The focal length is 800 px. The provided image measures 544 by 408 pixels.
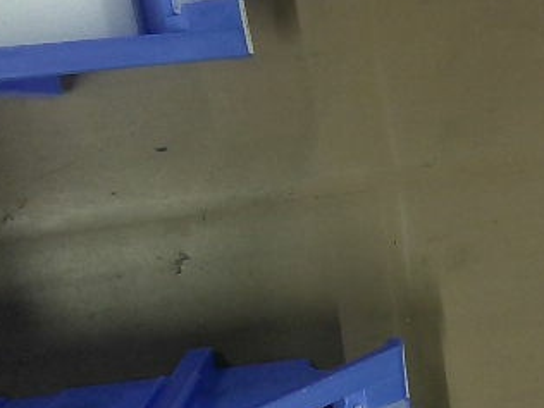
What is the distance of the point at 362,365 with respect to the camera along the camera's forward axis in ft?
1.185

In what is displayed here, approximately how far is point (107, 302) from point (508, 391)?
0.226 metres

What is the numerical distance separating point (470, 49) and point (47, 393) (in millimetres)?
295

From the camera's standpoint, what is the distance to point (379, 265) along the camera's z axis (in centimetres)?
42.5

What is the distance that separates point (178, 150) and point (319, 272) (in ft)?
0.324

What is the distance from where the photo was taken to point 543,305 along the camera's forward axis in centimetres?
42.0

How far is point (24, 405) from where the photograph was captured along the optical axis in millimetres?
428

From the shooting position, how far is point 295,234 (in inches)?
16.83

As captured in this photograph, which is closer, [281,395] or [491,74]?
[281,395]

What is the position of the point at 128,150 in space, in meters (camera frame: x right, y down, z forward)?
(-0.075, -0.028, 0.430)

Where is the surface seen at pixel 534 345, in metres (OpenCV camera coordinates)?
(0.144, 0.077, 0.423)

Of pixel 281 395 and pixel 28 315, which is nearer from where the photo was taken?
pixel 281 395

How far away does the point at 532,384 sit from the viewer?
0.426 metres

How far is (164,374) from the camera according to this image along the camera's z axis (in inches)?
17.44

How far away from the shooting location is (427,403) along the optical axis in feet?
1.417

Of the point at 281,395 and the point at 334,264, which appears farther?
the point at 334,264

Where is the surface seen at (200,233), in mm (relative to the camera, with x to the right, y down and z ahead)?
(-38, 16, 432)

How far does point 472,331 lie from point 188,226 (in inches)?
6.46

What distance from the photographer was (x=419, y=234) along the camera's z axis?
421 mm

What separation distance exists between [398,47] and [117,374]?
233mm

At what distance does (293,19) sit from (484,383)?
22.1cm
